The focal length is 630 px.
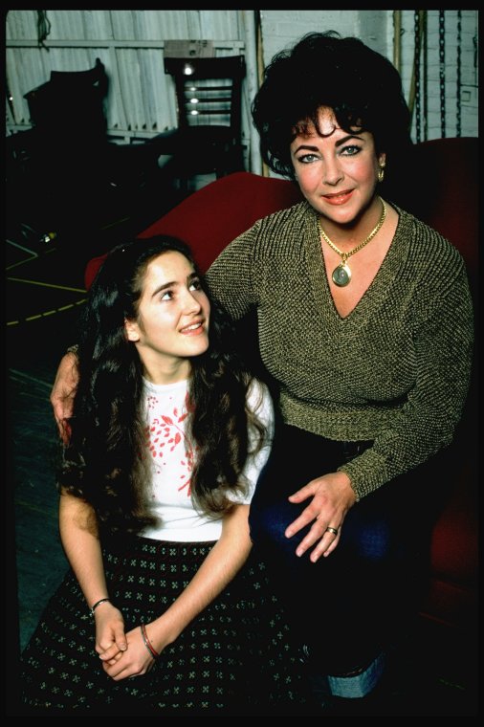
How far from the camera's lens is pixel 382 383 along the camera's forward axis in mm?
1549

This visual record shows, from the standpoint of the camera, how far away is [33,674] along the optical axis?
4.21 feet

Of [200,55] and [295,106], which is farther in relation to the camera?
[200,55]

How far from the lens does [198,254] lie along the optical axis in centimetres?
200

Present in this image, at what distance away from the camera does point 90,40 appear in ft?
20.2

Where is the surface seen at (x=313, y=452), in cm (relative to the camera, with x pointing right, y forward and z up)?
(19, 164, -23)

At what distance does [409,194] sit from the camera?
1876 millimetres

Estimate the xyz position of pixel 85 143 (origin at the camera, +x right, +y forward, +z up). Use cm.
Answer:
(-126, 507, 177)

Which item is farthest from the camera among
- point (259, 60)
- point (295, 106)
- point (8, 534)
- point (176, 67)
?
point (176, 67)

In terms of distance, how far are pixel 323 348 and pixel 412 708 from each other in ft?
3.12

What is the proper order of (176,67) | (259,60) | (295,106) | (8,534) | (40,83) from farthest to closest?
(40,83) > (176,67) > (259,60) > (295,106) > (8,534)

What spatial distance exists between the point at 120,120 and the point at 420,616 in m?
5.93

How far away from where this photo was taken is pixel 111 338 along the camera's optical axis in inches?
59.7

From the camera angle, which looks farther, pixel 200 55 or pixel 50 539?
pixel 200 55

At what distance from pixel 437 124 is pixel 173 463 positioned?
3258 millimetres

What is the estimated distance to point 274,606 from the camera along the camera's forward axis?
4.74ft

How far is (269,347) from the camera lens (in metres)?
1.69

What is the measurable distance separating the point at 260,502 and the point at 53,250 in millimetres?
4207

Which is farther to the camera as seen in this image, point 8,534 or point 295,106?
point 295,106

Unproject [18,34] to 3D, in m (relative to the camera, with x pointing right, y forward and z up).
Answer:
(-2.34, 6.61, 3.45)

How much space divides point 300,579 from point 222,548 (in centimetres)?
20

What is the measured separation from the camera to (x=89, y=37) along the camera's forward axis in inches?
243

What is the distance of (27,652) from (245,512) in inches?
21.6
